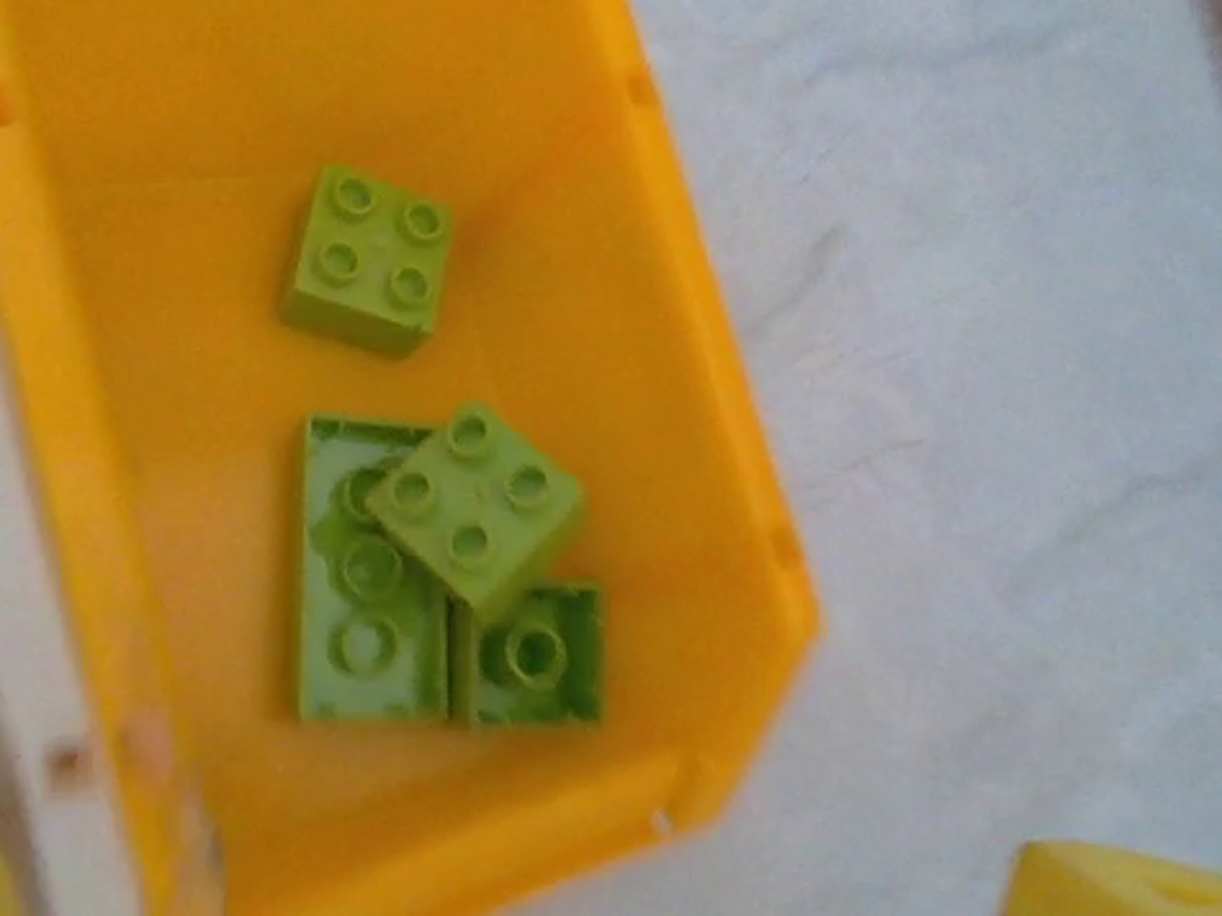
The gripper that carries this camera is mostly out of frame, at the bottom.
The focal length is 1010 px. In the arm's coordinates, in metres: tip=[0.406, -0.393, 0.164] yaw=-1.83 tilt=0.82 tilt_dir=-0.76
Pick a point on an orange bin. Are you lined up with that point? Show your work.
Orange bin: at (711, 451)
Going straight down, the gripper lands at: (218, 827)
Gap right in the picture ≈ 0.069 m
Gap up in the picture ≈ 0.067 m
Picture right, in the arm's axes = (cos(yaw), sin(yaw)) = (cos(-1.83), sin(-1.83)) = (-0.256, -0.967)
Picture up, in the arm's axes = (-sin(yaw), cos(yaw)) = (0.967, -0.256)
Move = gap right * picture right + gap up * picture up = 0.069 * (-0.256, -0.967) + 0.067 * (0.967, -0.256) = (0.047, -0.084) m
Goal = tip + move = (0.406, -0.393) + (0.047, -0.084) = (0.453, -0.477) m
Distance to move = sqrt(0.047^2 + (-0.084)^2) = 0.096 m
Lined up (within 0.02 m)? 0.096 >= 0.02, so no
